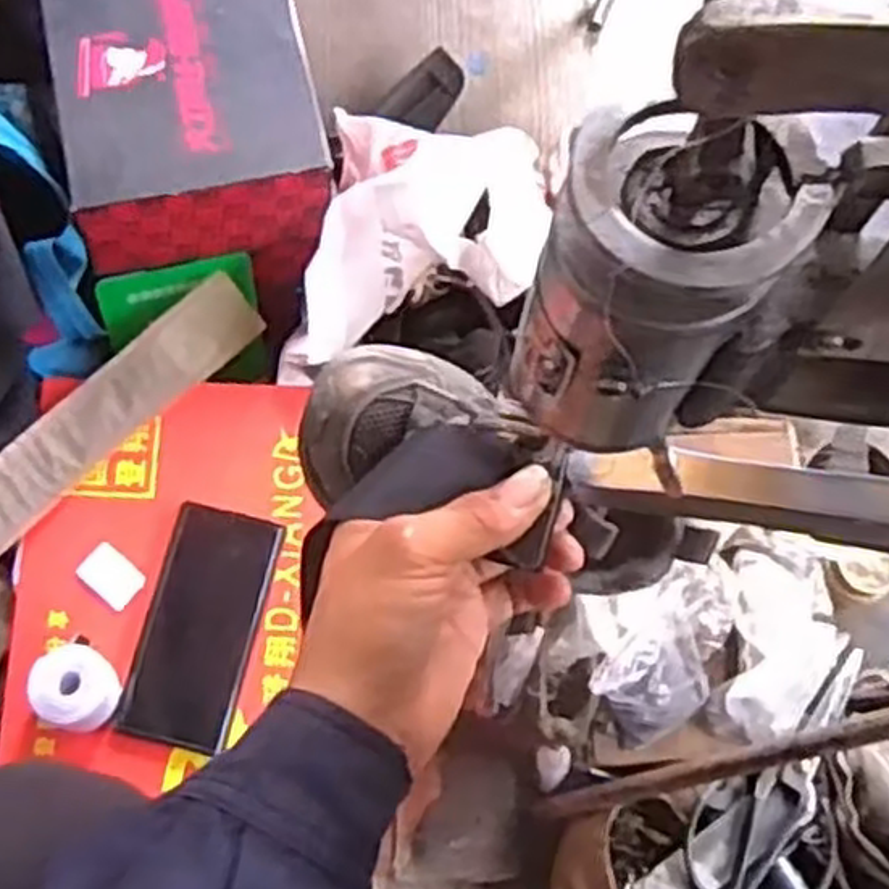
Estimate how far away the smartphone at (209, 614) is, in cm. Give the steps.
Edges: (234, 512), (165, 745)
Actual span across the line of sight: about 16.7 cm
Span in the image = sqrt((234 - 165)^2 + (745 - 512)^2) = 243 px
Focal length: about 1080 px
Distance = focal length * actual span / span in the image = 1080 * 16.7 / 243 = 74.2 cm
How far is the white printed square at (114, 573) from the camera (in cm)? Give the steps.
Edges: (87, 554), (134, 599)
Actual span across the line of sight: about 4.4 cm
Span in the image = sqrt((134 - 87)^2 + (599 - 554)^2) = 65 px
Distance = focal length * actual span / span in the image = 1080 * 4.4 / 65 = 73.1 cm
